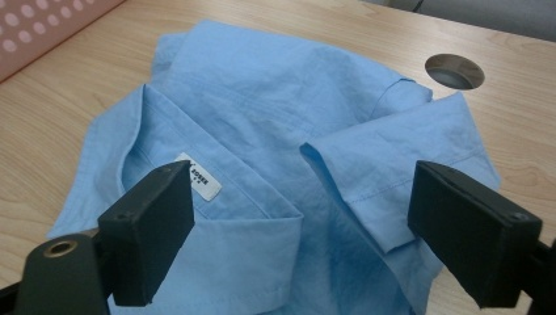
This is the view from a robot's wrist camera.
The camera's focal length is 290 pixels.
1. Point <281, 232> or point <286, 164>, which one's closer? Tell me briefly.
Point <281, 232> is the nearer one.
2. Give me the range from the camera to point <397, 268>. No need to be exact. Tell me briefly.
Roughly 9 centimetres from the viewpoint.
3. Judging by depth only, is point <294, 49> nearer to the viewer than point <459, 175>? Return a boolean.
False
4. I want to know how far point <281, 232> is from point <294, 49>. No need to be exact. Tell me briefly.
The distance is about 13 centimetres.
